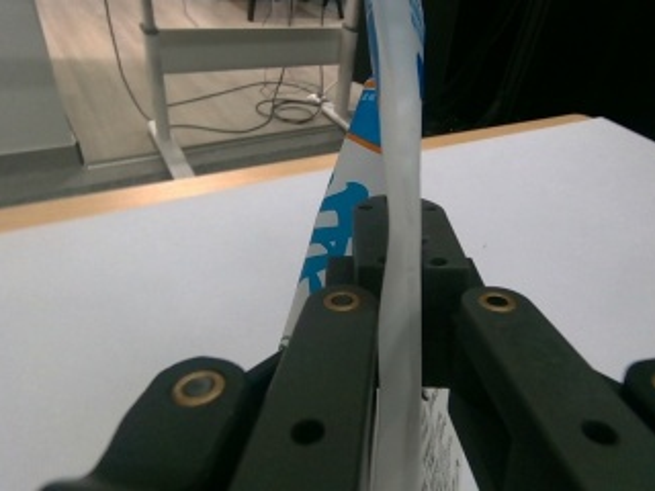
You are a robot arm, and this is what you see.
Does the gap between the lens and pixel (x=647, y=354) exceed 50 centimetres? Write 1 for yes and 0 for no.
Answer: 0
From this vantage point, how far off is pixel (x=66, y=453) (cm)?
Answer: 17.6 centimetres from the camera.
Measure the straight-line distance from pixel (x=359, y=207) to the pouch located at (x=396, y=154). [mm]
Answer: Straight line: 26 millimetres.
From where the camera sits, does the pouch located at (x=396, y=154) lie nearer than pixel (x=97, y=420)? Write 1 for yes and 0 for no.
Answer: 1
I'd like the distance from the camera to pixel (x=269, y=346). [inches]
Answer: Maybe 8.8 inches.
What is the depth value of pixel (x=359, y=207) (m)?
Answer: Looks like 0.116 metres.
